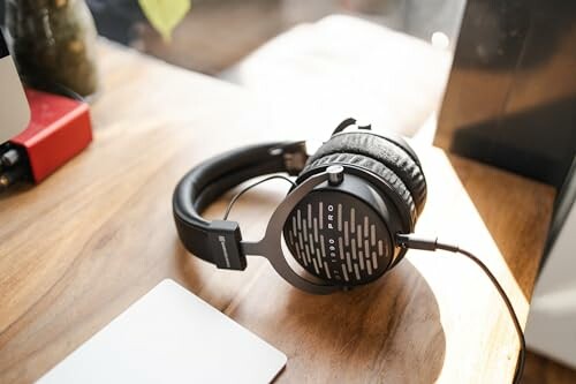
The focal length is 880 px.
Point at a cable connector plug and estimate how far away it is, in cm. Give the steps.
Location: (423, 242)
Opposite edges: (396, 239), (459, 248)
Apparent size = sqrt((459 - 396)**2 + (248 - 239)**2) = 64 px
Real size ~ 4.6 cm
Distance = focal length * real size / apparent size = 880 * 4.6 / 64 = 63.2 cm
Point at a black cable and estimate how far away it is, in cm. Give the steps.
Location: (251, 187)
Opposite edges: (224, 213), (282, 175)
Apparent size = sqrt((282 - 224)**2 + (213 - 175)**2) = 69 px
Real size ~ 5.9 cm
Distance = focal length * real size / apparent size = 880 * 5.9 / 69 = 75.2 cm
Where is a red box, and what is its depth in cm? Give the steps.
Location: (53, 132)
Opposite edges: (35, 181), (66, 97)
Apparent size = sqrt((66 - 35)**2 + (181 - 97)**2) = 90 px
Real size ~ 8.2 cm
Distance = focal length * real size / apparent size = 880 * 8.2 / 90 = 80.2 cm
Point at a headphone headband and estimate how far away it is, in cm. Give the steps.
Location: (218, 183)
Opposite edges: (184, 246), (275, 142)
Apparent size = sqrt((275 - 184)**2 + (246 - 142)**2) = 138 px
Real size ~ 11.8 cm
Distance = focal length * real size / apparent size = 880 * 11.8 / 138 = 75.2 cm
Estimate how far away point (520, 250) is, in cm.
74.9
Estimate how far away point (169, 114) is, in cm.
89.6
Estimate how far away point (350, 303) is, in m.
0.693
